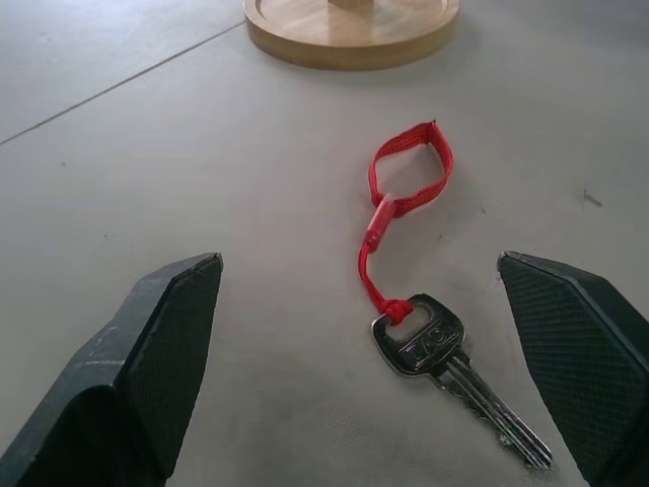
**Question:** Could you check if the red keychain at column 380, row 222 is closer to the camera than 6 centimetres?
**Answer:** nope

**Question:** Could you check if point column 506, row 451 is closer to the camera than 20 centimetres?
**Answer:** yep

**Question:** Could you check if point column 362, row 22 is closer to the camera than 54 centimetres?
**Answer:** yep

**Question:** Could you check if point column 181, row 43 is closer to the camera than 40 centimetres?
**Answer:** yep

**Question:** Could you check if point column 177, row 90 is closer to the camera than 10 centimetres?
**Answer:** nope

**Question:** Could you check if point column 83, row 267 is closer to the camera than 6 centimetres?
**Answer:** nope

